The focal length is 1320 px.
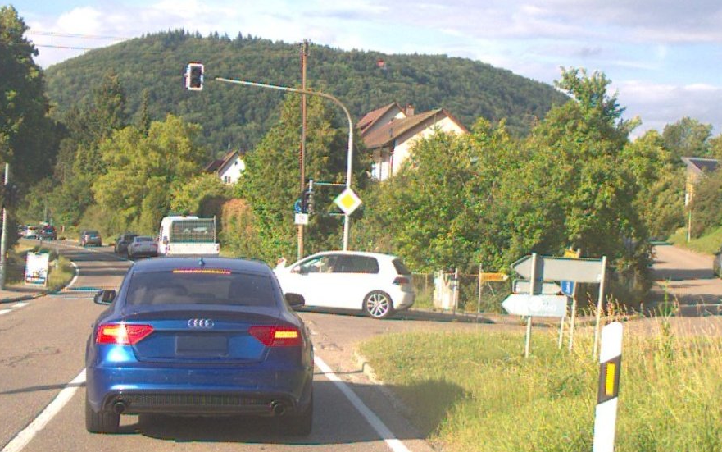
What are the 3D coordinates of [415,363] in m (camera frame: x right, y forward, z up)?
(0.67, 16.67, -1.65)

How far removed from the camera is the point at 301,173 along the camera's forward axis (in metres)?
61.4

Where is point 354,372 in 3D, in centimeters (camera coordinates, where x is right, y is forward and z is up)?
(-8, 1660, -174)

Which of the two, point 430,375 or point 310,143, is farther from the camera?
point 310,143

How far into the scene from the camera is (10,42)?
77601 millimetres

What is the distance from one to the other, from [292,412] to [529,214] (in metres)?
26.2

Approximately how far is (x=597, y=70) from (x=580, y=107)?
1134 millimetres

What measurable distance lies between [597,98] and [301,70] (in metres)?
24.4

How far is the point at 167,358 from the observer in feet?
31.8

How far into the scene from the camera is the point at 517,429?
10006 millimetres

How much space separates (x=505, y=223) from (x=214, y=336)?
26347mm

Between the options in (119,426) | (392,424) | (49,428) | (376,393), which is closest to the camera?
(119,426)

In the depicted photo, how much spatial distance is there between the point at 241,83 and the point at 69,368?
922 inches

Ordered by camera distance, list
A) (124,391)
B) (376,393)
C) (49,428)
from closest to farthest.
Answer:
(124,391)
(49,428)
(376,393)

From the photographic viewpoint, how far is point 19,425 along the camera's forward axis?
1099 centimetres

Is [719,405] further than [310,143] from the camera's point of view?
No

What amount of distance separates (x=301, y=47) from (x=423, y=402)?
47792 mm

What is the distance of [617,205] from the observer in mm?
36402

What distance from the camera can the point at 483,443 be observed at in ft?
32.0

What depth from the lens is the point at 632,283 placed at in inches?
1662

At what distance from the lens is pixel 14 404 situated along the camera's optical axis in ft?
40.9

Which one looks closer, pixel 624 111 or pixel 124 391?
pixel 124 391

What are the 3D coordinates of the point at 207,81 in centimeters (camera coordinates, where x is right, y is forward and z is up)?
(-452, 3886, 406)
